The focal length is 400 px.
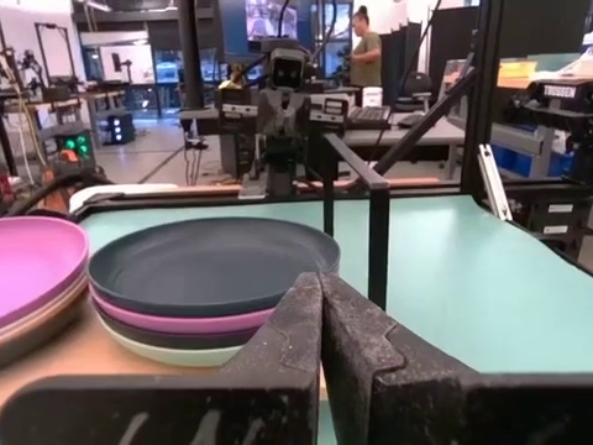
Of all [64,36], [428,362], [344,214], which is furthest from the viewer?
[64,36]

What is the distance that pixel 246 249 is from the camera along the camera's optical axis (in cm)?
37.9

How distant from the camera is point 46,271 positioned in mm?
351

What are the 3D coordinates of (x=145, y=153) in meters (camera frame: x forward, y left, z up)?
(4.002, 1.531, 0.693)

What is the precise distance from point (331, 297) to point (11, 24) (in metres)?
4.795

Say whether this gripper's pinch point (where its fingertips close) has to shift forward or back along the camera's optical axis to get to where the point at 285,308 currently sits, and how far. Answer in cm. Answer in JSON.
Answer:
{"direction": "back", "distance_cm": 2.8}

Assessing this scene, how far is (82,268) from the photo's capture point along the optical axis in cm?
31.9

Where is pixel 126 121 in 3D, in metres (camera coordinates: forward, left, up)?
(4.414, 1.900, 1.125)

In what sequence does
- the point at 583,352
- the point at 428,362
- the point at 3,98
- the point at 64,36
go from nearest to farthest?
the point at 428,362 → the point at 583,352 → the point at 3,98 → the point at 64,36

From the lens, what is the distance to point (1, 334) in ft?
0.837

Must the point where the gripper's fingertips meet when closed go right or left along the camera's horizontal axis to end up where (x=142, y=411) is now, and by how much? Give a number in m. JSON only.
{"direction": "left", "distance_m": 0.021}

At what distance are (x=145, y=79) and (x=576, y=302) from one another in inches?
186.68

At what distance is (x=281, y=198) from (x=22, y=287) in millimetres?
448

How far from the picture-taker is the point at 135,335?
245 millimetres

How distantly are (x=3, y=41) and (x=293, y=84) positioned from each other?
369.0 centimetres

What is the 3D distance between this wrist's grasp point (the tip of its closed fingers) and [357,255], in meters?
0.417

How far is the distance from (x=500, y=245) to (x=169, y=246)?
427 millimetres

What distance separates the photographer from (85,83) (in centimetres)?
414.4

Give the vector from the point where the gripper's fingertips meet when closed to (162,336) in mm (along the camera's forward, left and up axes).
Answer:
(129, 88, -49)

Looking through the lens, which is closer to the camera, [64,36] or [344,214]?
[344,214]

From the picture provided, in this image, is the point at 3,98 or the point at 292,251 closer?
the point at 292,251

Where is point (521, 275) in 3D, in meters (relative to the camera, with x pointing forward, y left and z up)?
(0.464, -0.259, -0.061)

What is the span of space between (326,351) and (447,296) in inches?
14.76

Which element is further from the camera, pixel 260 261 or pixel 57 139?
pixel 57 139

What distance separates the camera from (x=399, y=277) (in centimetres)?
46.6

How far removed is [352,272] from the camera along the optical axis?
477 mm

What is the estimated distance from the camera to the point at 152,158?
147.97 inches
